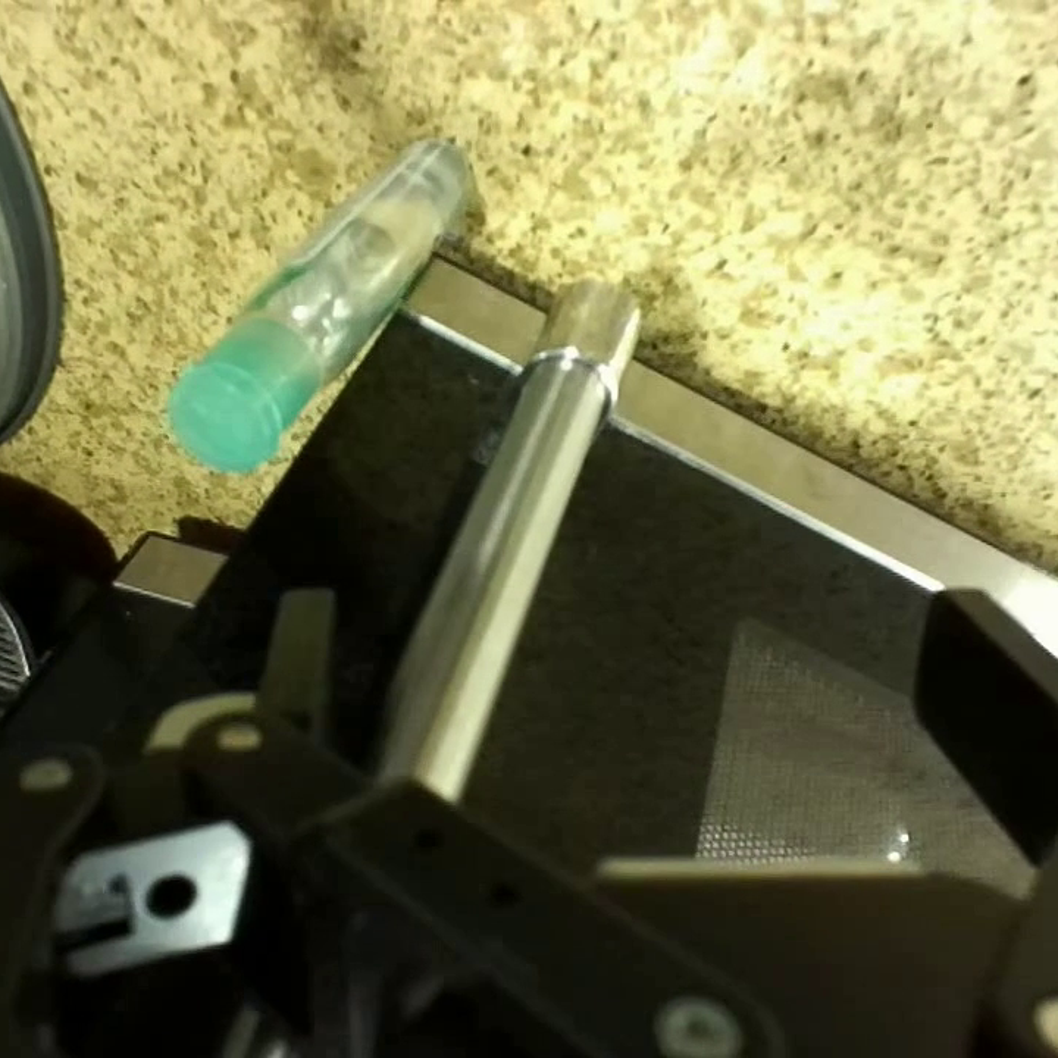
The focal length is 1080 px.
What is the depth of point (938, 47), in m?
0.230
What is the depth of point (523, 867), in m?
0.089
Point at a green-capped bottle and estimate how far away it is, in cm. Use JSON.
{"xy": [329, 307], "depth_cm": 22.0}
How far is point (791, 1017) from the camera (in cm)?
8.0
